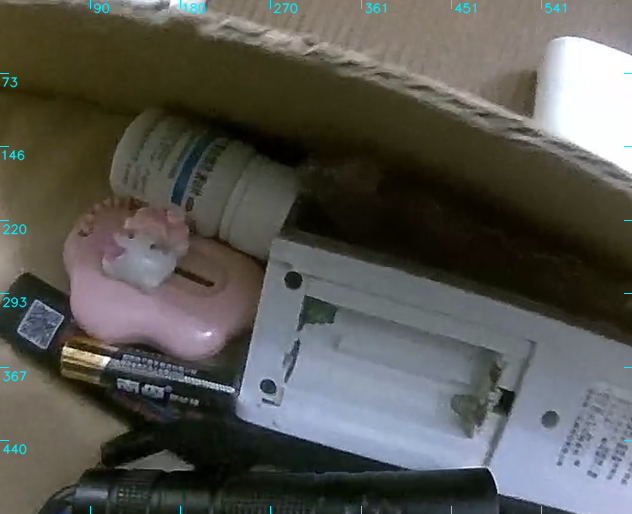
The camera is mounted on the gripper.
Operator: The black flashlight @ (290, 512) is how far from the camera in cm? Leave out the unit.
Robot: 9.8
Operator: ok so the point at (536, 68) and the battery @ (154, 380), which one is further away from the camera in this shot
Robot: point at (536, 68)
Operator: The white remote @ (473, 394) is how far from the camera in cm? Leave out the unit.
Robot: 11.9
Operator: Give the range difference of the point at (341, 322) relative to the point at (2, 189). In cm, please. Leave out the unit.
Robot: -2.9
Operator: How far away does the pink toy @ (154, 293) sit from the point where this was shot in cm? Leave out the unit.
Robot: 13.0
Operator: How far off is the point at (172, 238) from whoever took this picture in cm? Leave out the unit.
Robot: 13.4
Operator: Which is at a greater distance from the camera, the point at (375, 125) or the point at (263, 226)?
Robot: point at (263, 226)
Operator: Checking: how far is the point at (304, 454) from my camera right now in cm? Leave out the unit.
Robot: 12.3
